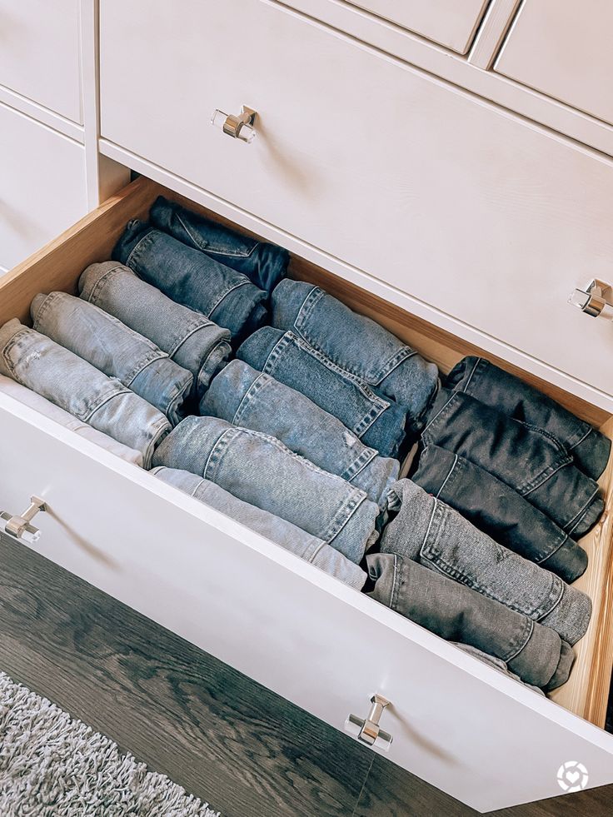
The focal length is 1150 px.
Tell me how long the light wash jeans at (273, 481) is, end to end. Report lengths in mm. 219 millimeters
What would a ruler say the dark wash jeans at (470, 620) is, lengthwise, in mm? 211 millimeters
